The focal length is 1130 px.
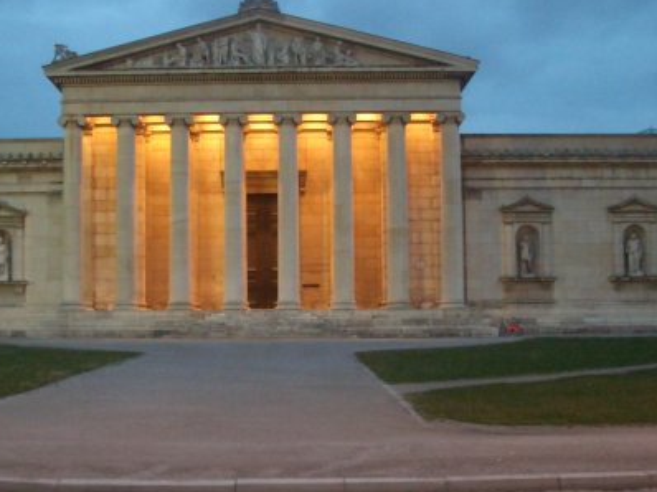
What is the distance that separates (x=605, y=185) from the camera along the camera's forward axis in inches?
2482

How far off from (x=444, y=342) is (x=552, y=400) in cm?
2542

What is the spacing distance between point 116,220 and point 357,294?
1379 centimetres

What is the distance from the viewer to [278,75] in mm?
57697

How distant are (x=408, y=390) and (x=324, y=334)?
27796 mm

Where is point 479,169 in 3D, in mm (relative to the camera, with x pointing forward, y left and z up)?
(62289, -8214, 4195)

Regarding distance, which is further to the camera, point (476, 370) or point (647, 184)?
point (647, 184)

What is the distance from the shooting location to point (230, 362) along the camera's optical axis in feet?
117

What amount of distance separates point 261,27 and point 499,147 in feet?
48.8

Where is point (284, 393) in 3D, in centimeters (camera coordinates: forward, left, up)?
(2528, 99, -332)

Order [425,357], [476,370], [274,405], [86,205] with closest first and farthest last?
1. [274,405]
2. [476,370]
3. [425,357]
4. [86,205]

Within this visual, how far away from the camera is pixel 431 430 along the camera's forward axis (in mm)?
18447

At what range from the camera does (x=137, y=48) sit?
188ft

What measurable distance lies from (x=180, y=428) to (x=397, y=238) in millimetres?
39530

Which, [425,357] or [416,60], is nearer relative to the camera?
[425,357]

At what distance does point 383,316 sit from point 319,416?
34.7 metres

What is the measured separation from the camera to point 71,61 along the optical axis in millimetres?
57252

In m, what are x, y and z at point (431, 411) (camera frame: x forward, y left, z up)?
(20.86, -1.88, -3.05)

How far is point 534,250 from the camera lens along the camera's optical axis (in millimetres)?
62611

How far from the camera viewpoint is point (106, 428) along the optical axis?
18719 millimetres

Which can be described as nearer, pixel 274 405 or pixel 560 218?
pixel 274 405

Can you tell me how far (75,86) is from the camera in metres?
57.5

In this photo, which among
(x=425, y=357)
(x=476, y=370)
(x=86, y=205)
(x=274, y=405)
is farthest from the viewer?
(x=86, y=205)
